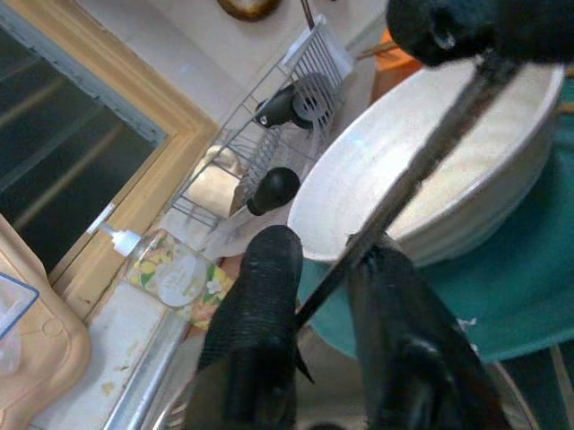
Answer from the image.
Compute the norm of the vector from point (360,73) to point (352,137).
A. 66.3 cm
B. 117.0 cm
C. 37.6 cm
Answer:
C
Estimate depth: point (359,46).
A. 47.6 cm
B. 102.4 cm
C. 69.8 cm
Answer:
C
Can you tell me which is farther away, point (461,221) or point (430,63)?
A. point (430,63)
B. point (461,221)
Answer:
B
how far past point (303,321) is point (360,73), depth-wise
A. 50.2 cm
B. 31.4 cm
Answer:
A
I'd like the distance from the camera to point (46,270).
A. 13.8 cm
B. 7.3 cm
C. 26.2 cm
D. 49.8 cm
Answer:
D
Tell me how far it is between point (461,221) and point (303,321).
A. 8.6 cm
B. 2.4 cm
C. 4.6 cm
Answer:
A
